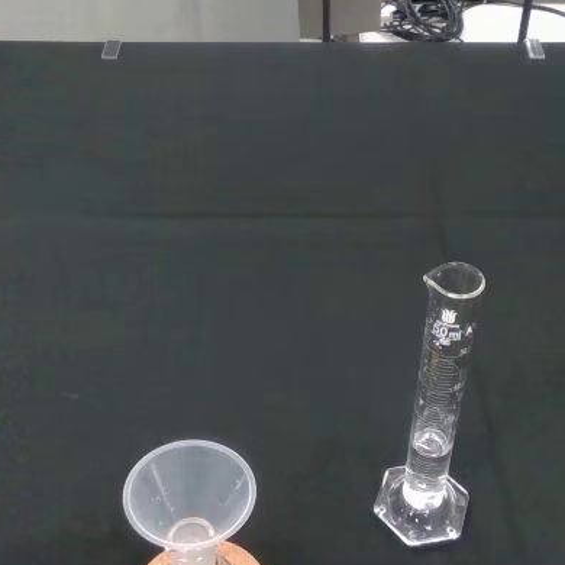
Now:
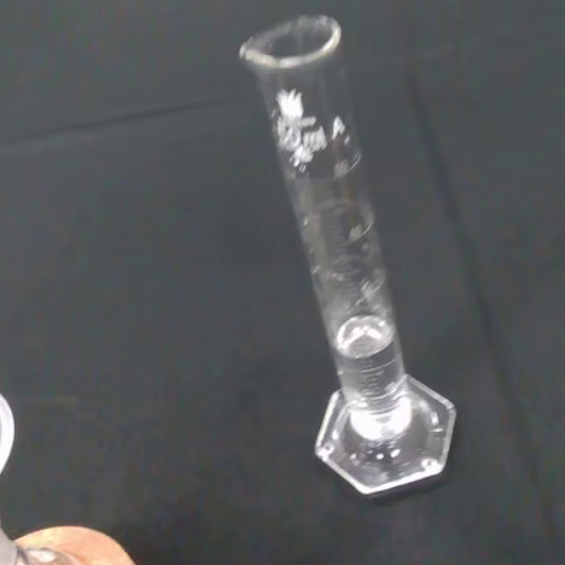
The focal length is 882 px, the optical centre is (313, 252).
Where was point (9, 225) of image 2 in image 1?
[127, 289]
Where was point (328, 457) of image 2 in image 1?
[382, 515]
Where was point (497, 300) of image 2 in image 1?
[498, 421]
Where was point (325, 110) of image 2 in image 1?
[465, 321]
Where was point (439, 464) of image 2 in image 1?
[457, 532]
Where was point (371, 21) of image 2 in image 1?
[409, 171]
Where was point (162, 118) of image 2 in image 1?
[245, 220]
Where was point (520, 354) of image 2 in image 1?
[513, 463]
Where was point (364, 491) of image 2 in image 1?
[407, 543]
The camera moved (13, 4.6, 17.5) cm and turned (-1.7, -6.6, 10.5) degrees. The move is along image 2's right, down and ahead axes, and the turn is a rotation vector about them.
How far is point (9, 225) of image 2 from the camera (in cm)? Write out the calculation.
Match in image 1: (127, 289)
Lens distortion: small
Without the rotation = (127, 289) rotated by (1.7, 6.6, -10.5) degrees = (238, 286)
Disparity in x = 238 - 9 = 229 px
Pixels from centre = 238 - 313 = -75 px
Depth = (focal length * move right - pixels from centre * move ahead) / disparity = (882 * 13 - (-75) * 17.5) / 229 = (11466 - (-1312.5)) / 229 = 12778.5 / 229 = 55.8 cm
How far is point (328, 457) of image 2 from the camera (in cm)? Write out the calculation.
Match in image 1: (382, 515)
Lens distortion: small
Without the rotation = (382, 515) rotated by (1.7, 6.6, -10.5) degrees = (529, 465)
Disparity in x = 529 - 328 = 201 px
Pixels from centre = 529 - 313 = 216 px
Depth = (focal length * move right - pixels from centre * move ahead) / disparity = (882 * 13 - 216 * 17.5) / 201 = (11466 - 3780) / 201 = 7686 / 201 = 38.2 cm
